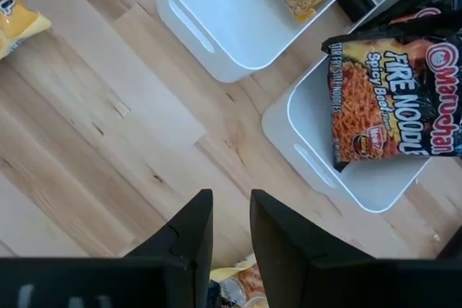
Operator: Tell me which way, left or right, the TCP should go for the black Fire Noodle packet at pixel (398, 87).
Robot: right
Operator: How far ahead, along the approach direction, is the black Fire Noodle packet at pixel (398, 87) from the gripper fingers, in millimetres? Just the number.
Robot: 153
